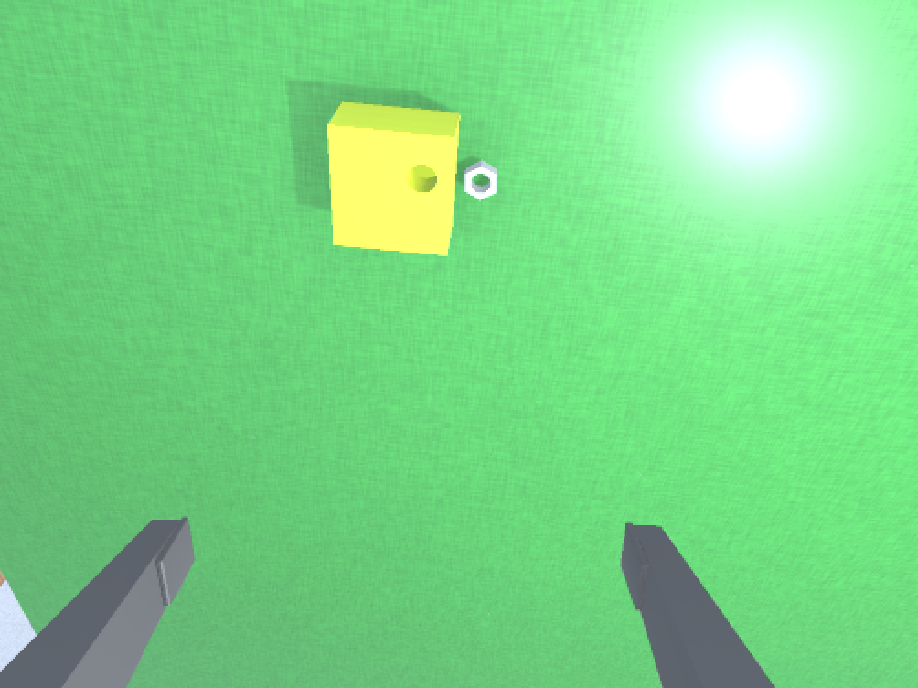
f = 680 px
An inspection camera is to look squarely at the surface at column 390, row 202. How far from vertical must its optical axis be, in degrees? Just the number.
0

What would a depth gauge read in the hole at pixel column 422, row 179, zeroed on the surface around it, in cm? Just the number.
1.8

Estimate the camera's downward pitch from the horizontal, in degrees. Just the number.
53

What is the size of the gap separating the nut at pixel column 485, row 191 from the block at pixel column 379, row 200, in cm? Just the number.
0.5

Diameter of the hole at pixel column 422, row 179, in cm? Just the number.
1.5

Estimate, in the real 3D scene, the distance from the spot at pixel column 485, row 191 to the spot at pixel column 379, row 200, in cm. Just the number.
5.7

